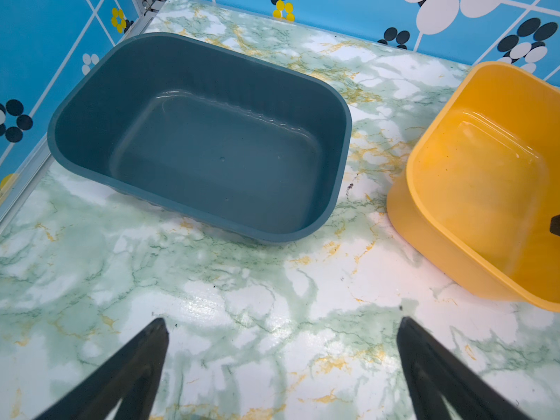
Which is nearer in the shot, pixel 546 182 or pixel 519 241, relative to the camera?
pixel 519 241

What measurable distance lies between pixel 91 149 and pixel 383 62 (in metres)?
0.392

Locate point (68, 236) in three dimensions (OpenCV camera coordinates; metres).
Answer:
(-0.200, 0.022, 0.226)

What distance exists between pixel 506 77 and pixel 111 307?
483mm

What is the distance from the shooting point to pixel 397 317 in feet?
0.730

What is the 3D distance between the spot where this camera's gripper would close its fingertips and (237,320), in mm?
130

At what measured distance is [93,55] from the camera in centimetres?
34.3

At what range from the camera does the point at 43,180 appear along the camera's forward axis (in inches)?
9.53

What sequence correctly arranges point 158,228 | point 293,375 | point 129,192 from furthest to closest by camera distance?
point 158,228, point 293,375, point 129,192

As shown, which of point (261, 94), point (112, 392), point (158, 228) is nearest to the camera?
point (112, 392)

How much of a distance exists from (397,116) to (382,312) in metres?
0.231

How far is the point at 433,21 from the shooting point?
354mm

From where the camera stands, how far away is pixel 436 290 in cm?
23.3

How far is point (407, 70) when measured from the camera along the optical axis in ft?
1.126

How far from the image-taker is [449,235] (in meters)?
0.186

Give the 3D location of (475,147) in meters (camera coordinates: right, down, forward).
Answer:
(0.254, -0.076, 0.300)

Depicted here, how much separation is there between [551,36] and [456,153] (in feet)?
0.868

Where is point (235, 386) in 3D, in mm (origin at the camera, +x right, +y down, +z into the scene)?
(-35, 131, 197)

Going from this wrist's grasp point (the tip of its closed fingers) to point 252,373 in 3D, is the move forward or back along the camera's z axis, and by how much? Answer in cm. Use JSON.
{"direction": "forward", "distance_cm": 10.3}

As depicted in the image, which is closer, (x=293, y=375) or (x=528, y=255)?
(x=293, y=375)

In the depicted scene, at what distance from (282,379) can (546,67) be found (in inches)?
23.15

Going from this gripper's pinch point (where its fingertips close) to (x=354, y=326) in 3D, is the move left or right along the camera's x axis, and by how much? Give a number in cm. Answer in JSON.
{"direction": "right", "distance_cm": 6.8}

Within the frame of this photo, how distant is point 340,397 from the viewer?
20.0 cm

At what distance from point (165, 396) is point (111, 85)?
0.869ft

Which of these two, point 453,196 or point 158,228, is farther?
point 453,196

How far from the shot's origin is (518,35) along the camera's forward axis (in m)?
0.345

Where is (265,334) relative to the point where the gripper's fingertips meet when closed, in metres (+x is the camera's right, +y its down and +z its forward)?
(-0.012, 0.055, 0.114)
